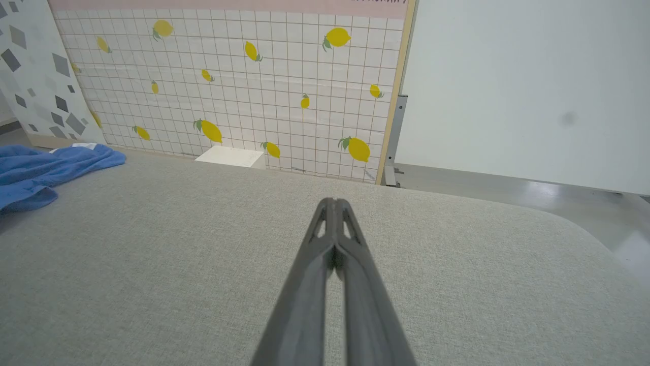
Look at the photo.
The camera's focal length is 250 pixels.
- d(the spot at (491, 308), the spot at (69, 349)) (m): 0.38
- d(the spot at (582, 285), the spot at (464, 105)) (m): 0.80
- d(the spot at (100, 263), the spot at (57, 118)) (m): 1.36
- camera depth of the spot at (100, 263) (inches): 10
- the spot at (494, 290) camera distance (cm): 26
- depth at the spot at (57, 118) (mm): 1102
